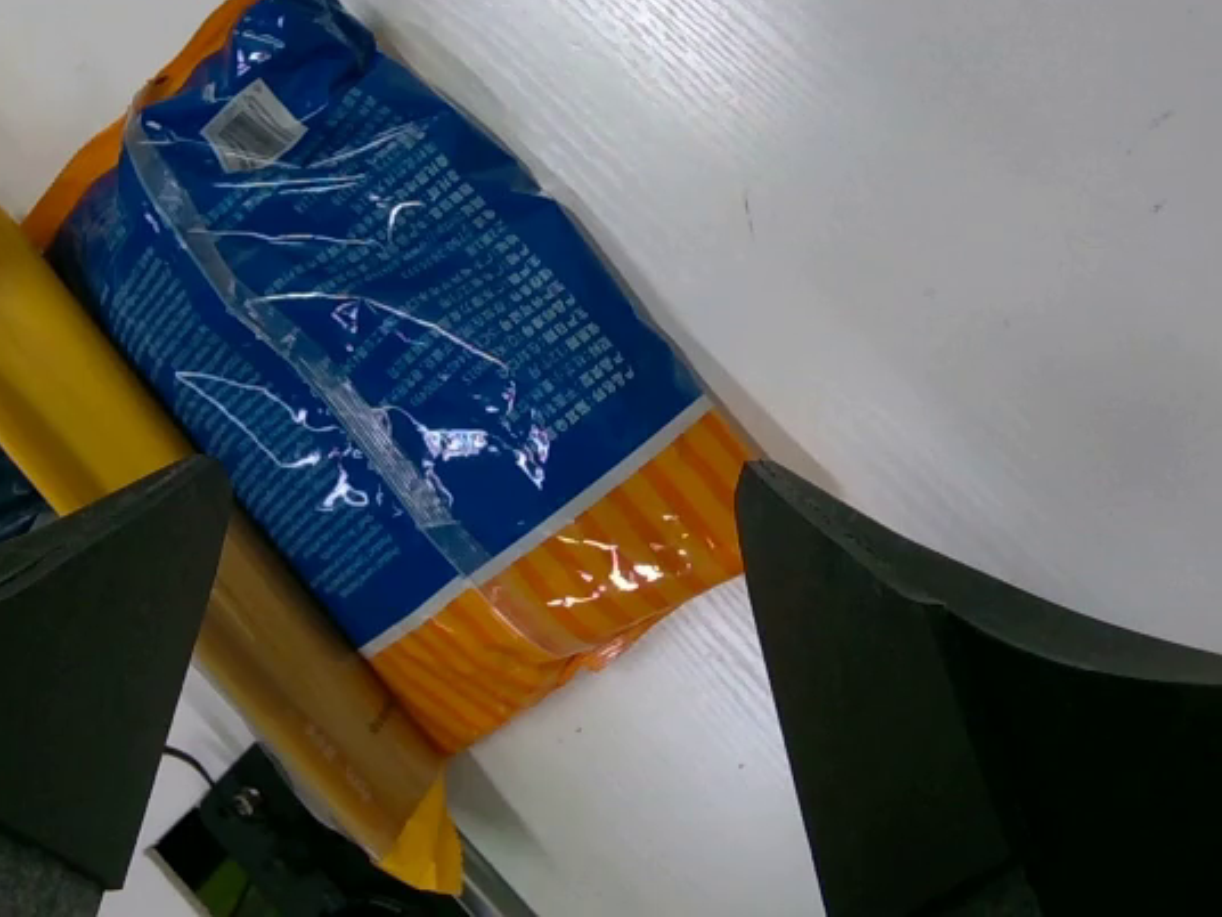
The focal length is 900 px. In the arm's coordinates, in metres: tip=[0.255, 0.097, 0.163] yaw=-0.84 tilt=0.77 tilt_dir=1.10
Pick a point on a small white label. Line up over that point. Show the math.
Small white label: pixel (249, 119)
Where the gripper would land: (633, 364)
Offset right in the image ≈ -0.122 m
Offset up in the image ≈ 0.073 m
Image right, in the arm's axes = (cos(yaw), sin(yaw)) = (cos(-0.84), sin(-0.84)) = (0.667, -0.745)
Image up, in the arm's axes = (-sin(yaw), cos(yaw)) = (0.745, 0.667)
Move = offset right · image right + offset up · image up = -0.122 · (0.667, -0.745) + 0.073 · (0.745, 0.667) = (-0.027, 0.140) m
New position = tip + move = (0.255, 0.097) + (-0.027, 0.140) = (0.228, 0.237) m
Length of the move = √((-0.027)² + 0.140²) = 0.143 m
Lined up before moving (within 0.02 m)? 0.143 ≥ 0.02, so no
